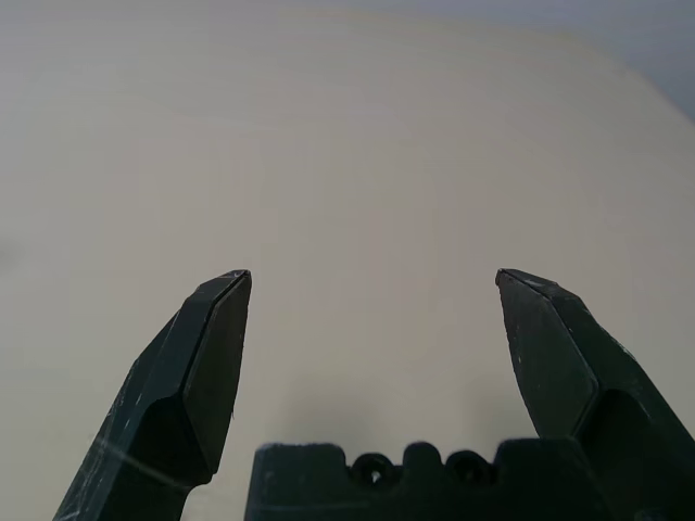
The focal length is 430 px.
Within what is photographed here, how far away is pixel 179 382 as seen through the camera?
0.075 meters

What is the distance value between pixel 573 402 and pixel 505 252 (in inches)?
7.77

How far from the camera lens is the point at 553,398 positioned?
0.291 ft

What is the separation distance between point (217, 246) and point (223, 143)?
0.448 ft

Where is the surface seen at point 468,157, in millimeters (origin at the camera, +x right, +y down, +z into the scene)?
(109, -86, 363)

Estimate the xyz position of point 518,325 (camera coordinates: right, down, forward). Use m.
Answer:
(0.045, 0.016, 0.107)

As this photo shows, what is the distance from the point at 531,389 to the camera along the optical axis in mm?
99

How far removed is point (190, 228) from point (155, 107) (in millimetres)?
204

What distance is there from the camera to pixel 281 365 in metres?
0.194

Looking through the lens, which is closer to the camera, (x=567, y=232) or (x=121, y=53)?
(x=567, y=232)

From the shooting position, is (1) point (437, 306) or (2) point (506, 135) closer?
(1) point (437, 306)

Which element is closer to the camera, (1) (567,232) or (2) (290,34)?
(1) (567,232)

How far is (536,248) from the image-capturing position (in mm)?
272

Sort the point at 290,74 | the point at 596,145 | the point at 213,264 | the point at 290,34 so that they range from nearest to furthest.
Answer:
the point at 213,264 → the point at 596,145 → the point at 290,74 → the point at 290,34

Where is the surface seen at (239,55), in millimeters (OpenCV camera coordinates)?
(-129, -259, 541)

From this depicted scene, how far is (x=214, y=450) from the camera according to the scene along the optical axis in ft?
0.288

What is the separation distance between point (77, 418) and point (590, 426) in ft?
0.587

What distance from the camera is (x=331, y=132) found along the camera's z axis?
1.263 feet

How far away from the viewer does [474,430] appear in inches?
6.89

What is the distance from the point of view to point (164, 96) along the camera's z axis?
43.0 cm

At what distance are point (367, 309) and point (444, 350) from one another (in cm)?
4.4

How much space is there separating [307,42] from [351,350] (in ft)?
1.751

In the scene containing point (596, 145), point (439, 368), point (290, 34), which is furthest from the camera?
point (290, 34)
